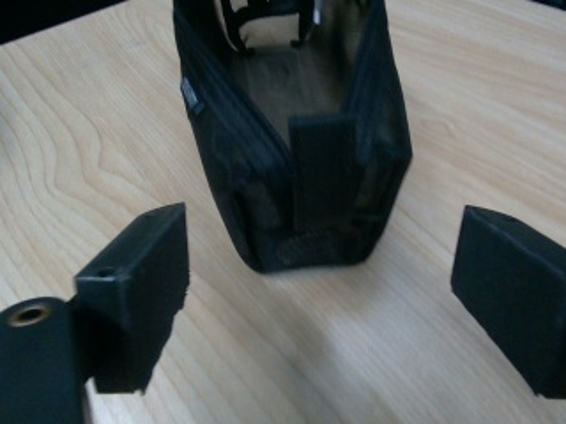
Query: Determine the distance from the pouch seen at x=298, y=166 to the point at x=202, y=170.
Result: That's roughly 107 mm.
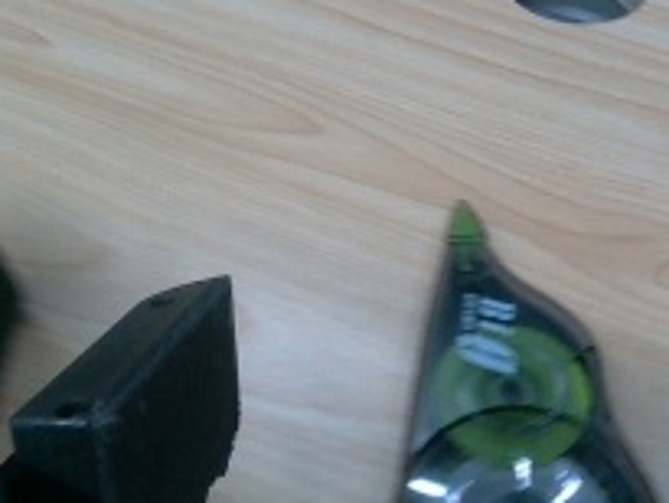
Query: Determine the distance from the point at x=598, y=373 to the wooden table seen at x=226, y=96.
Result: That's roughly 137 mm.
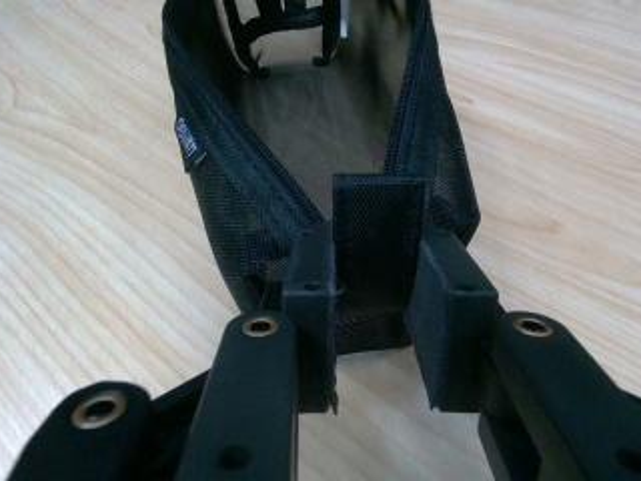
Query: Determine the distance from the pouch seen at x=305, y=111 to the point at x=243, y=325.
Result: That's roughly 189 mm.
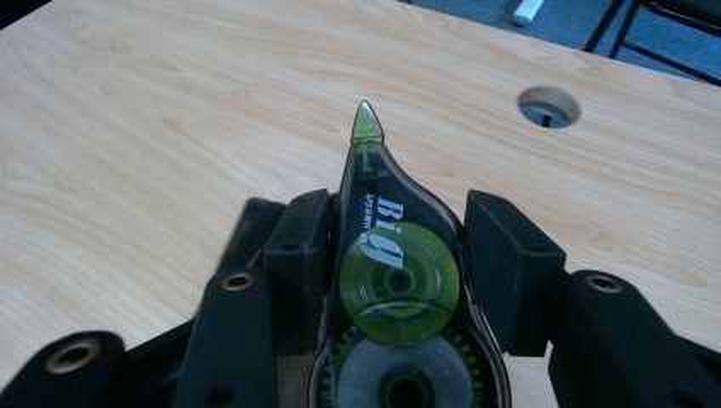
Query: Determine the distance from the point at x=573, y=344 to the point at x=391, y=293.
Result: That's roughly 34 mm.
